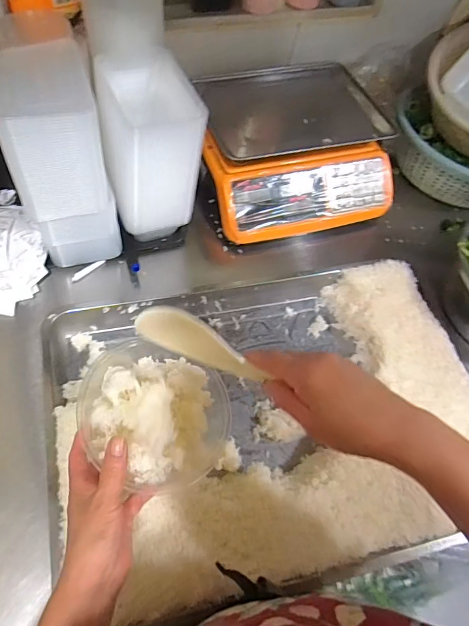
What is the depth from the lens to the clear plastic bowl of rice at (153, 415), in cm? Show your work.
Edges: (76, 416), (231, 416)
True span parallel to the image plane ≈ 16.7 cm
Apparent span = 231 − 76 = 155 px
Focal length ≈ 410 px
Distance from the camera = focal length × true span / apparent span = 410 × 16.7 / 155 = 44.2 cm
